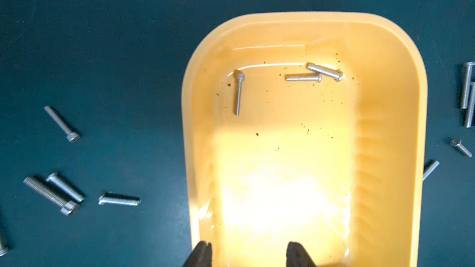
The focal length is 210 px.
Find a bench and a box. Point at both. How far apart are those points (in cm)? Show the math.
Bench: at (85, 39), depth ≈ 17.8 cm
Box: at (302, 19), depth ≈ 12.8 cm
Offset across the image ≈ 17.5 cm
Depth offset = 17.8 - 12.8 = 5.0 cm
Total distance = sqrt(offset across the image^2 + depth offset^2) = sqrt(17.5^2 + 5.0^2) = 18.2 cm
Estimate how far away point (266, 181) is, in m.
0.201
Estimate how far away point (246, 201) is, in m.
0.202
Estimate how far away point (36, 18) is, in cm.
17.3
